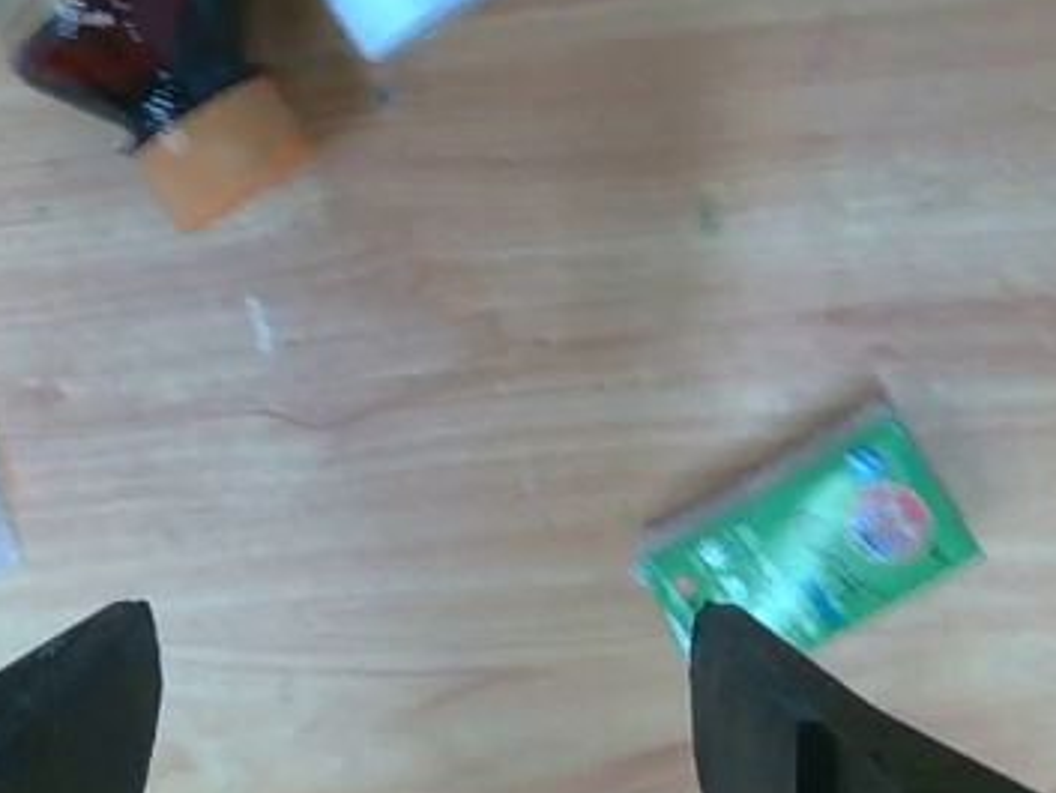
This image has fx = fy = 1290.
How much length does the green sachet have? 57 millimetres
What width must the gripper clear to close on the green sachet? 35 millimetres
In this picture, how far from the camera is the green sachet? 244 millimetres
